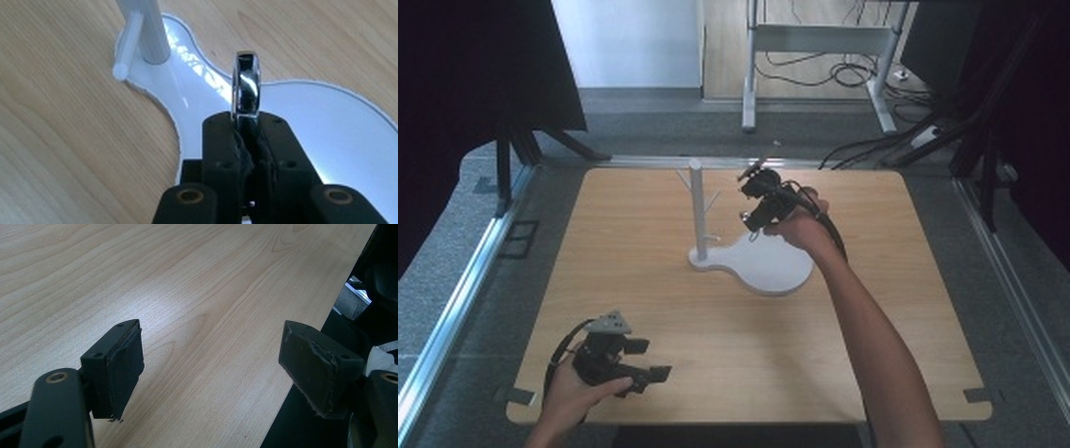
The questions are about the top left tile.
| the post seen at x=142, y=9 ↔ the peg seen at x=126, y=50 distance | 0.03 meters |
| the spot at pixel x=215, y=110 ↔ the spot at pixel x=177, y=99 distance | 0.03 meters |
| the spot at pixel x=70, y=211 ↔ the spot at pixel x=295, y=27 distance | 0.21 meters |
